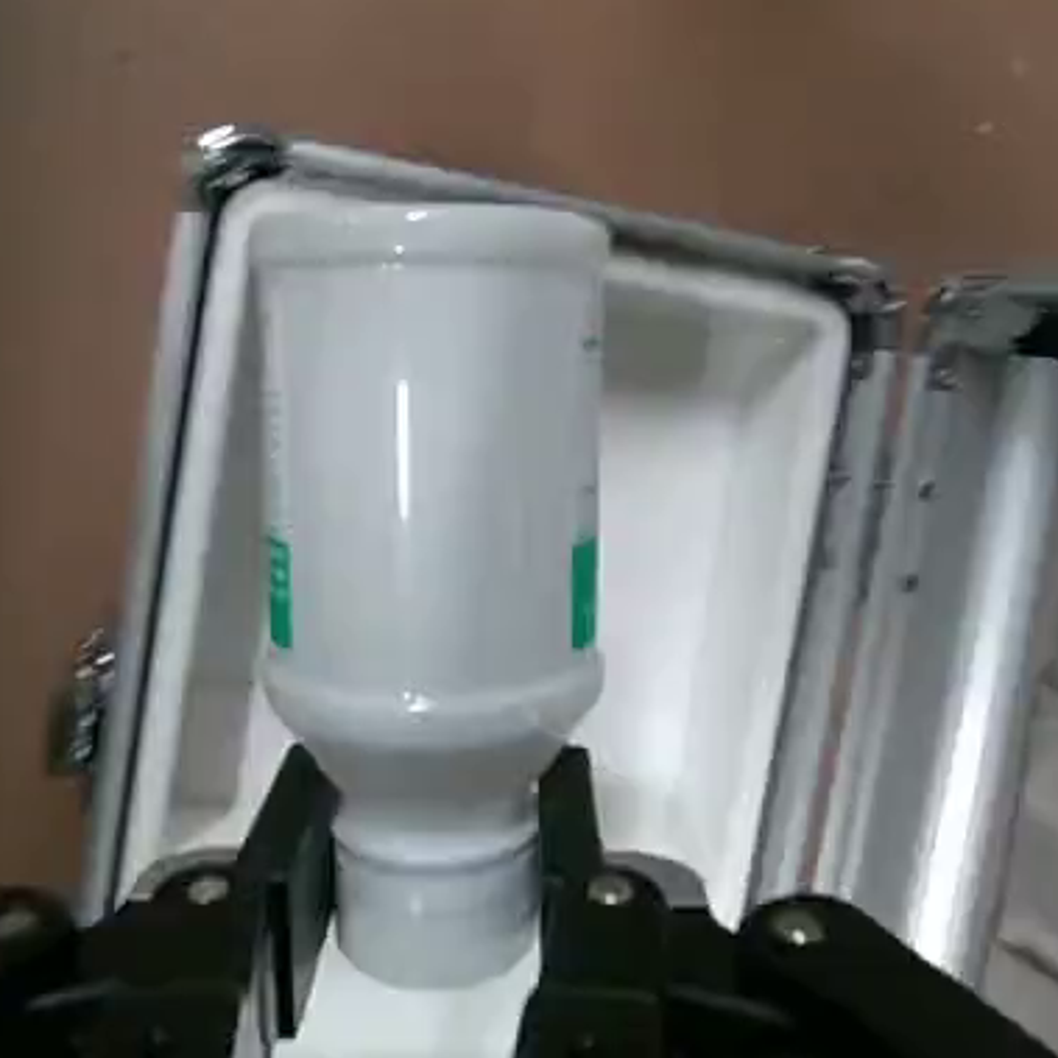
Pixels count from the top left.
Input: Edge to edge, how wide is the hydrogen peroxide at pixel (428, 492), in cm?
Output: Around 4.1 cm, I'd say.
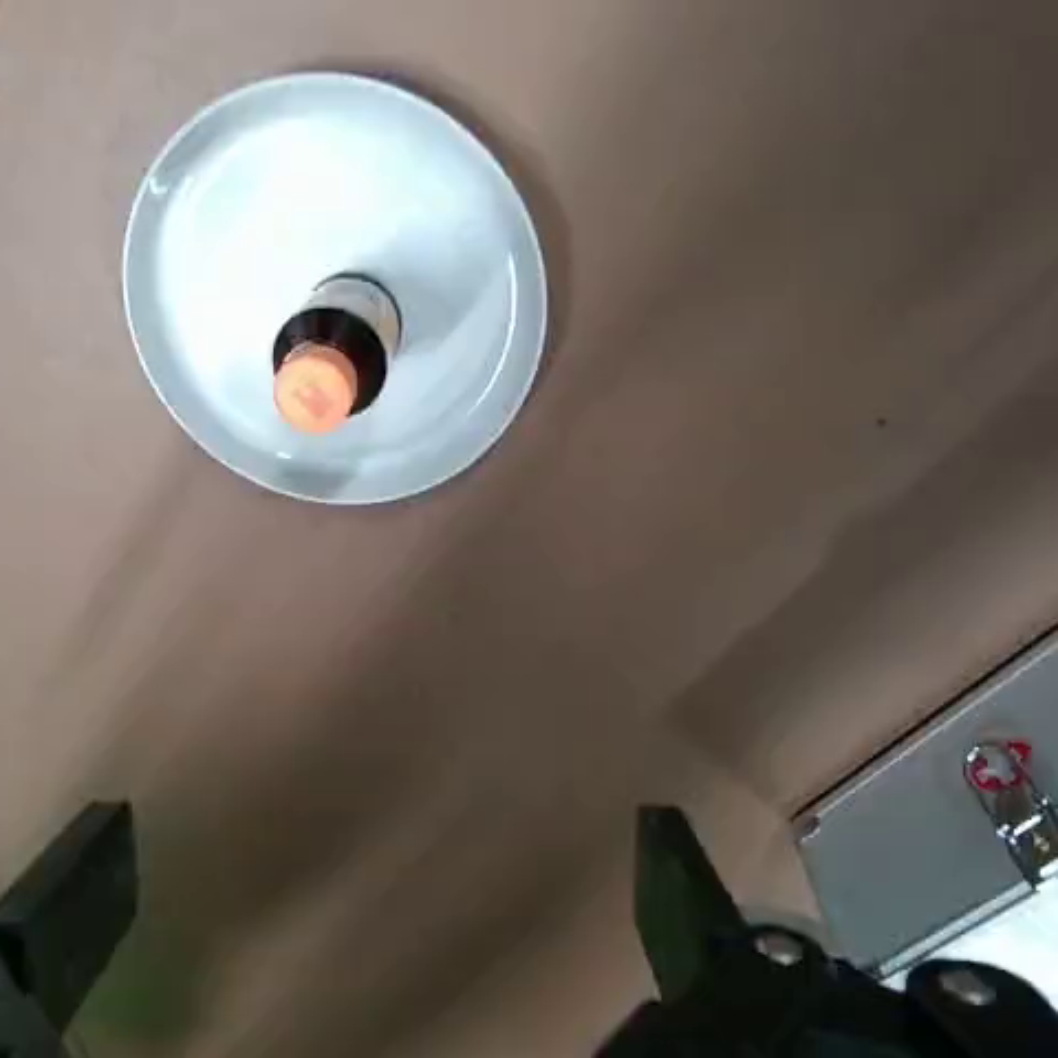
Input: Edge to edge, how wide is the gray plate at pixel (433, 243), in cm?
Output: Around 18.5 cm, I'd say.
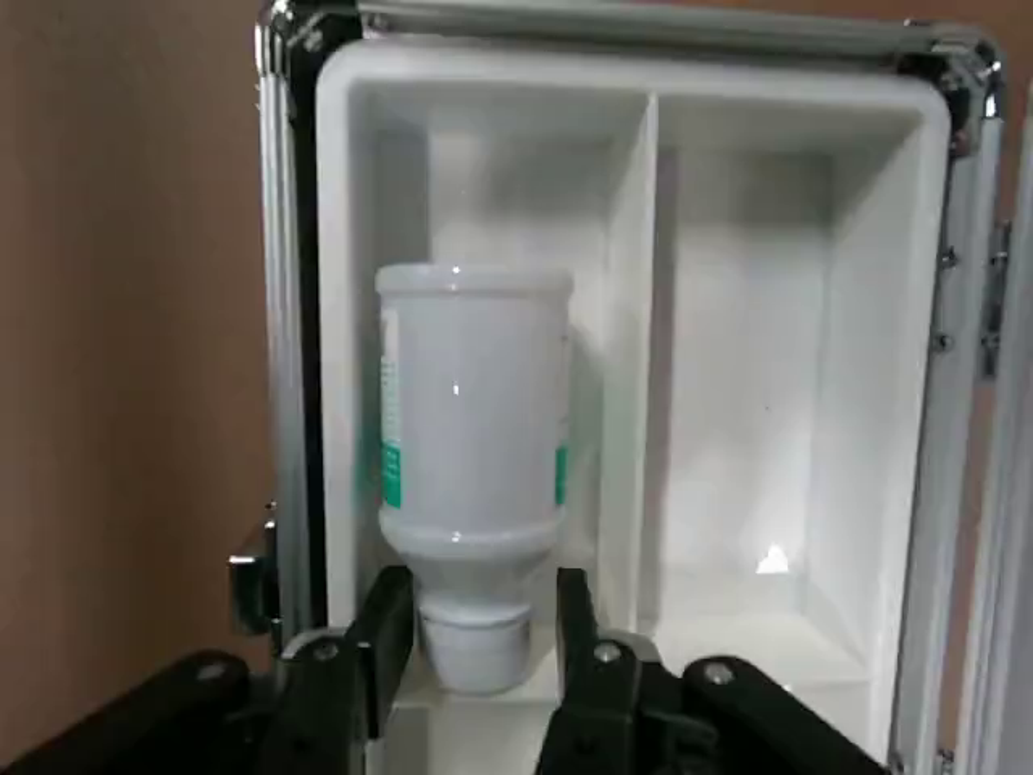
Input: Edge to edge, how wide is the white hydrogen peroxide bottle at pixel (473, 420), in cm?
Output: Around 4.0 cm, I'd say.
